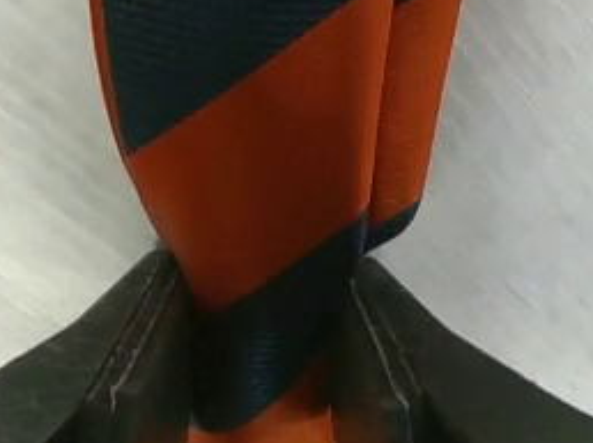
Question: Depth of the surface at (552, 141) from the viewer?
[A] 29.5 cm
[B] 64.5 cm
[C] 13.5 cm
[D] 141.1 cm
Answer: [C]

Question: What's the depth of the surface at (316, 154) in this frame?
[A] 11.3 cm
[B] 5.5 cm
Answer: [A]

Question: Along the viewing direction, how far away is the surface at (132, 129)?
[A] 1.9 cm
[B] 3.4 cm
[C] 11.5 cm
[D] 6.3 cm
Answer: [C]

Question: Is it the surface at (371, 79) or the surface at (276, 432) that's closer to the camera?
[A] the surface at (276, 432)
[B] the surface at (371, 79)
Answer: [B]

